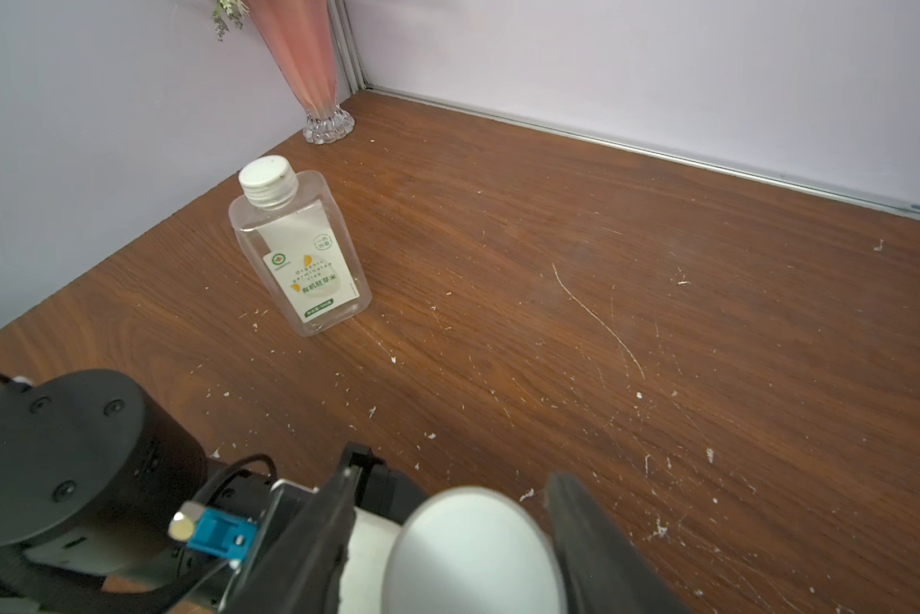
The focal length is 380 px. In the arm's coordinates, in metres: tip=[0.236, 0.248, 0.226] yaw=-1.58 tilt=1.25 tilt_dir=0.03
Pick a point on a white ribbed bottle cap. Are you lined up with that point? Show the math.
White ribbed bottle cap: at (267, 177)
Going straight down, the gripper lands at: (474, 610)
Error right in the image: about -0.139 m
Error up in the image: about 0.230 m
Image right, in the arm's axes = (cos(yaw), sin(yaw)) = (cos(-1.58), sin(-1.58)) = (-0.009, -1.000)
Image up, in the arm's axes = (-sin(yaw), cos(yaw)) = (1.000, -0.009)
Move = error right * image right + error up * image up = -0.139 * (-0.009, -1.000) + 0.230 * (1.000, -0.009) = (0.231, 0.137) m
Target = tip + move = (0.236, 0.248) + (0.231, 0.137) = (0.467, 0.385) m
Length of the move = sqrt(0.231^2 + 0.137^2) = 0.269 m
Lined up (within 0.02 m)? 0.269 >= 0.02, so no
